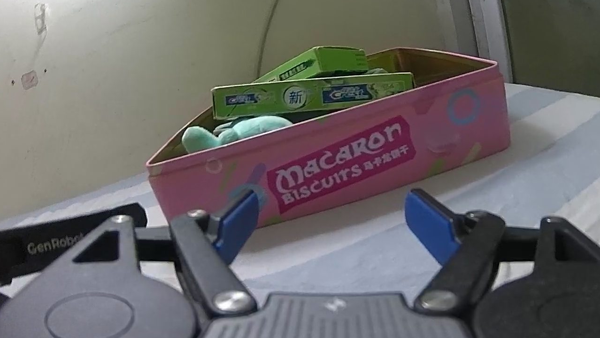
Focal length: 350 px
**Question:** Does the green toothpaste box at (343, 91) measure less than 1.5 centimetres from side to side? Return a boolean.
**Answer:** false

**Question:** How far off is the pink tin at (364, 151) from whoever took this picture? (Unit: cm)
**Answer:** 24.4 centimetres

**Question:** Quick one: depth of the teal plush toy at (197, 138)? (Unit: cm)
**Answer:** 28.7 centimetres

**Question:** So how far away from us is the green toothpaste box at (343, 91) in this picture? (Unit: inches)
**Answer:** 13.0 inches

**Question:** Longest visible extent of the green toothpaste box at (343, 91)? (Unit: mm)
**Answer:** 194 millimetres

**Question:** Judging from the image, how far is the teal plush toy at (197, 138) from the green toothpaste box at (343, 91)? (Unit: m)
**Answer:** 0.141 metres

